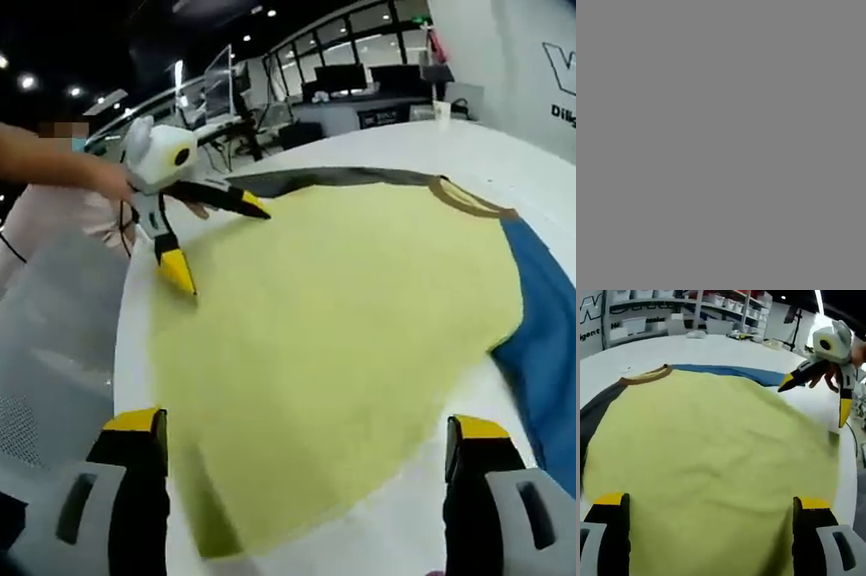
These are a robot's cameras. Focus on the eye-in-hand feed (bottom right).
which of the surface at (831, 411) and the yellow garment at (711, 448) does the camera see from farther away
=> The surface at (831, 411)
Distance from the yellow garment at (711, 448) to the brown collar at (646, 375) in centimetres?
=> 23.6 centimeters
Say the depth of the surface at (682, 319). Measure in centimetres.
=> 172.8 centimeters
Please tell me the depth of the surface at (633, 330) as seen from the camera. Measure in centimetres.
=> 137.7 centimeters
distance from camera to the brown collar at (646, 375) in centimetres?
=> 26.8 centimeters
